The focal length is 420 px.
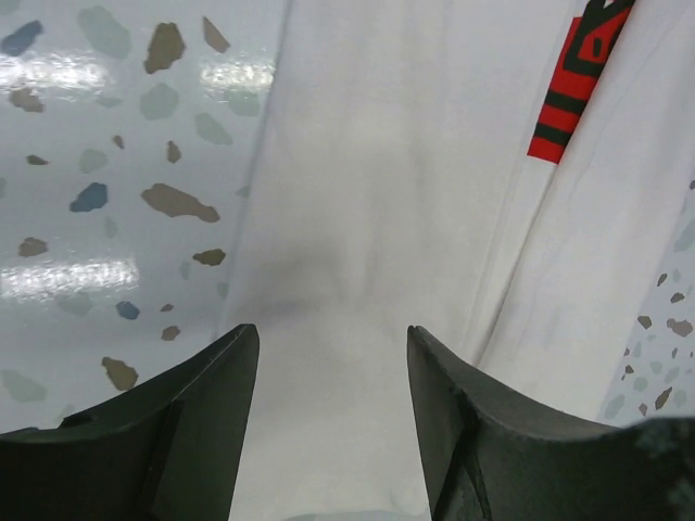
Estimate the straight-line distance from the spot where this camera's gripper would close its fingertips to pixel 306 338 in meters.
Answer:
0.068

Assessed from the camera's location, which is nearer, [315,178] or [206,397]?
[206,397]

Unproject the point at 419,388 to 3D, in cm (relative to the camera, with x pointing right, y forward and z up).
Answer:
(1.9, 12.3, -3.6)

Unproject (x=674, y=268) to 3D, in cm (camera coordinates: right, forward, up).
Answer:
(22.1, 28.8, -0.3)

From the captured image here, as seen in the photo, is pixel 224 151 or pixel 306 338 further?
pixel 306 338

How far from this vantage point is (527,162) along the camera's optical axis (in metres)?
0.227

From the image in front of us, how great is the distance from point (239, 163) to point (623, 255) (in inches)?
9.52

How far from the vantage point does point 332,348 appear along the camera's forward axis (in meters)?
0.220

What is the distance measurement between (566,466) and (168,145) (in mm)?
174

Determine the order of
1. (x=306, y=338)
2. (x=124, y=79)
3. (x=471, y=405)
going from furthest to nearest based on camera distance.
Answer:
1. (x=306, y=338)
2. (x=124, y=79)
3. (x=471, y=405)

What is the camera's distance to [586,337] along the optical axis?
0.278 meters

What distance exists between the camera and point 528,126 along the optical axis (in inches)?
8.70

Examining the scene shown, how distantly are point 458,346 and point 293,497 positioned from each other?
0.127m

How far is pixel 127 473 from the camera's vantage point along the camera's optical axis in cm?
6.1

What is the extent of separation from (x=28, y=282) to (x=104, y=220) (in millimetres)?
38

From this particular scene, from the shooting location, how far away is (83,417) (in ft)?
0.240

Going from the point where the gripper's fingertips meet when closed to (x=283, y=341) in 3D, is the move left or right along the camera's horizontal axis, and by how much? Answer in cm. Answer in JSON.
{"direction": "left", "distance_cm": 2.7}

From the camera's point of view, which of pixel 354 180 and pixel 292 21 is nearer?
pixel 292 21

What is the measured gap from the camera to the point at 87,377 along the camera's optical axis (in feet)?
0.605

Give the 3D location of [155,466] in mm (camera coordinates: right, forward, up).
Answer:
(-33, 70, -34)

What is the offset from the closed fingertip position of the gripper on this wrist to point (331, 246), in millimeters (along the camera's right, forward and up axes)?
(-3, 56, 33)

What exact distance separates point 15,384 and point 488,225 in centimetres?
23.3

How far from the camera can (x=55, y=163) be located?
16.0 centimetres

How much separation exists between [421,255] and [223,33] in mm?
135

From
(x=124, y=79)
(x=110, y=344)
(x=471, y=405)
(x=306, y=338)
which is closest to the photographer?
(x=471, y=405)

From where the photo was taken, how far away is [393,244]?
214 millimetres

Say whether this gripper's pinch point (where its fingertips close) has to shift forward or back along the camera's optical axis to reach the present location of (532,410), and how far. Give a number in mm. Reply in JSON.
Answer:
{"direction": "back", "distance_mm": 71}
